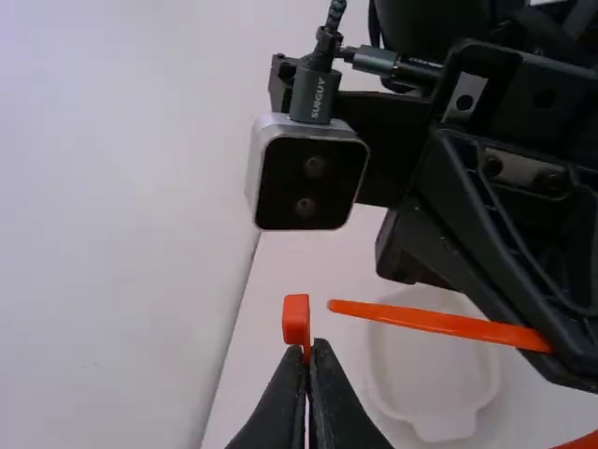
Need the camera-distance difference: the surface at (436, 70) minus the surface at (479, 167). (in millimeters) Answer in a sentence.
The difference in camera distance, the surface at (436, 70) minus the surface at (479, 167), is 47 mm.
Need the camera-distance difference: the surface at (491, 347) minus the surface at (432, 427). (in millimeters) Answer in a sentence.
The difference in camera distance, the surface at (491, 347) minus the surface at (432, 427), is 66 mm.
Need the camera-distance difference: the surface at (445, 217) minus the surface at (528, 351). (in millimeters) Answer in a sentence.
The difference in camera distance, the surface at (445, 217) minus the surface at (528, 351), is 32 mm.
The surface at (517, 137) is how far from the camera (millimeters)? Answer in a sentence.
The camera's distance to the surface at (517, 137) comes out to 132 mm.
